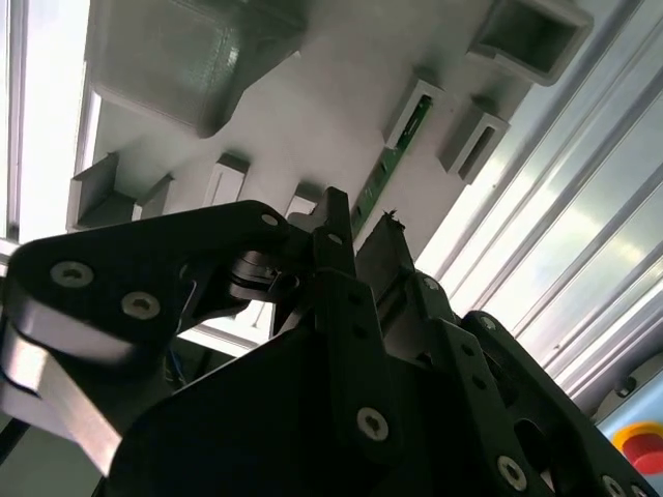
From the camera, how far is the ram located at [385, 171]? Write numbers in words. Answer: two hundred twenty-six millimetres
Could you estimate how far the spot at pixel [66, 240] is from the camera? Write numbers in words. Answer: seventy-four millimetres
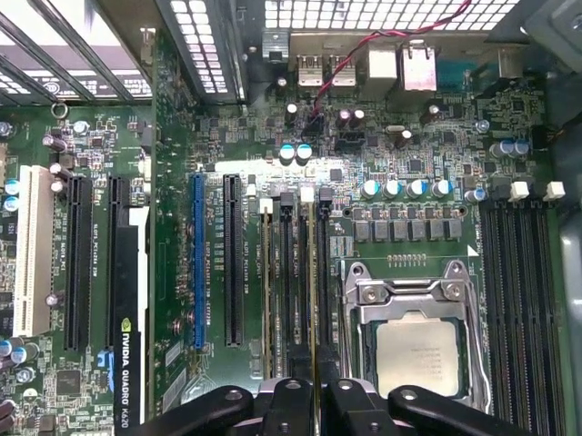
From the camera, how far is the black graphics card located at [132, 364]? Write numbers in words. Answer: one hundred twenty-two millimetres
Could you estimate how far the processor socket located at [420, 341] is from the camera? Write numbers in words. Answer: one hundred eighty-nine millimetres
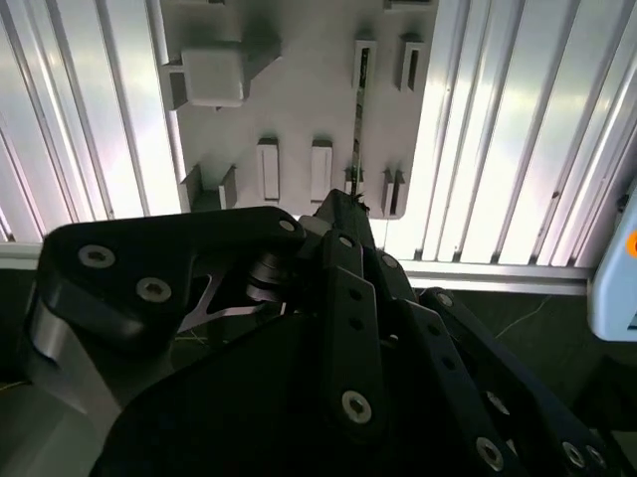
From the camera, how far is the spot at pixel [626, 359]? Write numbers in words. Answer: one thousand five hundred fifty-seven millimetres
Could you estimate how far the spot at pixel [131, 273] is from the camera? Write numbers in words. Answer: seventy-three millimetres
